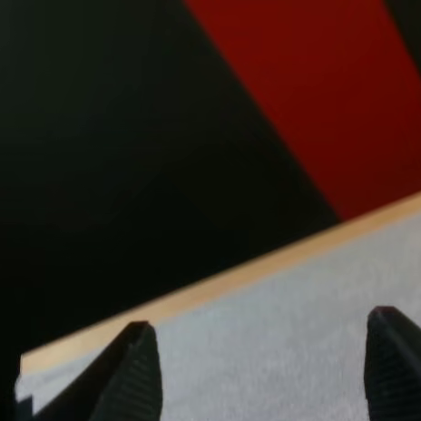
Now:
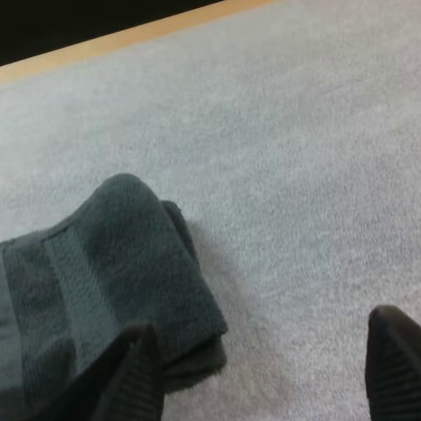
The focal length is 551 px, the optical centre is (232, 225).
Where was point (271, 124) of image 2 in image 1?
[323, 408]
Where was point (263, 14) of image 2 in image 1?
[300, 286]
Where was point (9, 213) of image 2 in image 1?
out of view
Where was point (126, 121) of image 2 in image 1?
[204, 404]
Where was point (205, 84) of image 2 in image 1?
[263, 363]
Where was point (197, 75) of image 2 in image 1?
[255, 353]
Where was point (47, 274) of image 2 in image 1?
out of view
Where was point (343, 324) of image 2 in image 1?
out of view
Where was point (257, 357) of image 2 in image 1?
out of view
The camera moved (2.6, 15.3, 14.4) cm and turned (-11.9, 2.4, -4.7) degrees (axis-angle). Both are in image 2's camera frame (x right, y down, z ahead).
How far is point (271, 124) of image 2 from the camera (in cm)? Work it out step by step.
Same point in image 1: (323, 408)
Lens distortion: small
Corrected for the turn = (323, 408) rotated by (11.9, -2.4, 4.7) degrees = (286, 292)
Disparity in y = 292 − 124 = 168 px
Pixels from centre = 292 − 225 = 67 px
Depth = (focal length × move down − pixels from centre × move ahead) ÷ disparity = (551 × 15.3 − 67 × 14.4) ÷ 168 = (8430.3 − 964.8) ÷ 168 = 7465.5 ÷ 168 = 44.4 cm
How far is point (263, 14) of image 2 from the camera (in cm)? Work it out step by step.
Same point in image 1: (300, 286)
Lens distortion: small
Corrected for the turn = (300, 286) rotated by (11.9, -2.4, 4.7) degrees = (276, 176)
Disparity in y = 176 − 14 = 162 px
Pixels from centre = 176 − 225 = -49 px
Depth = (focal length × move down − pixels from centre × move ahead) ÷ disparity = (551 × 15.3 − (-49) × 14.4) ÷ 162 = (8430.3 − (-705.6)) ÷ 162 = 9135.9 ÷ 162 = 56.4 cm
